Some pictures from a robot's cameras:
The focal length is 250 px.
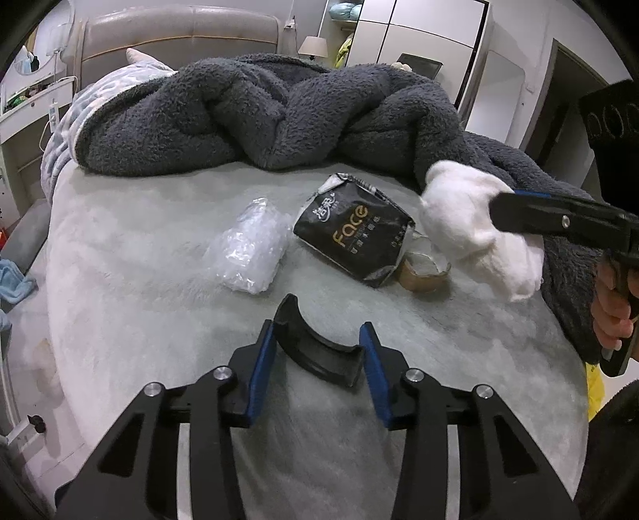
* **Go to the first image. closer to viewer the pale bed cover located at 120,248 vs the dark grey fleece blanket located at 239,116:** The pale bed cover
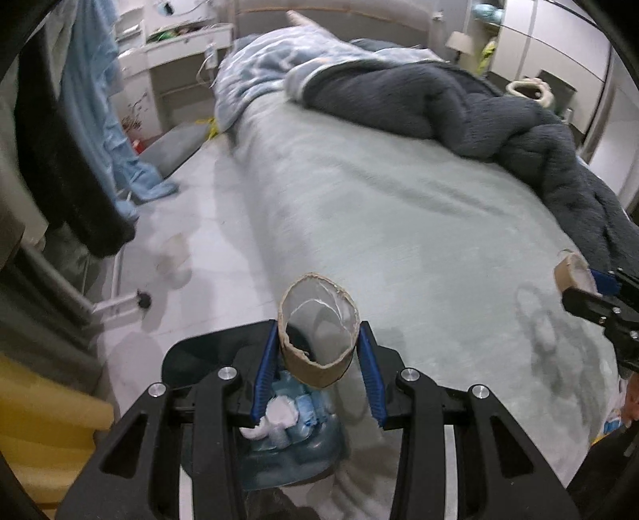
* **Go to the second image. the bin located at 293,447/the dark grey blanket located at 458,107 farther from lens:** The bin
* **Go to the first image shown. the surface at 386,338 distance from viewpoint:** 13.8 cm
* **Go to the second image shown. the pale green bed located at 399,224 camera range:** 23.0 cm
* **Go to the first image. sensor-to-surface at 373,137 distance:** 27.3 cm
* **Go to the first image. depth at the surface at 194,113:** 19.6 cm
